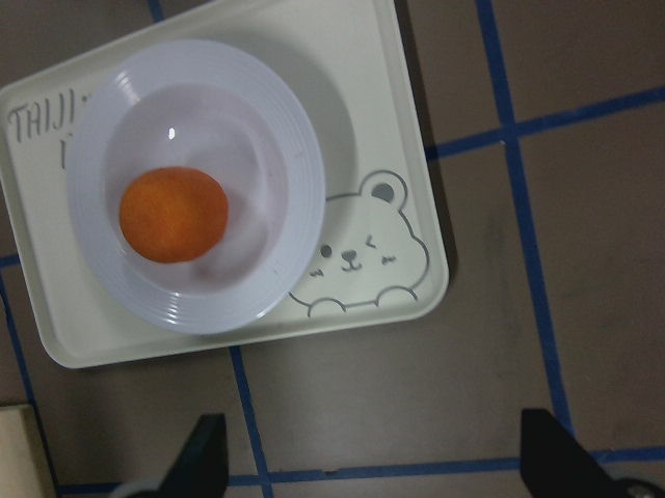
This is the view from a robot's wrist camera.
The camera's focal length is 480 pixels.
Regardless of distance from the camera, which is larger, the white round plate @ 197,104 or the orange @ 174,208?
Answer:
the white round plate
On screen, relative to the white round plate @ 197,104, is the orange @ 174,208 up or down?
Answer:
down
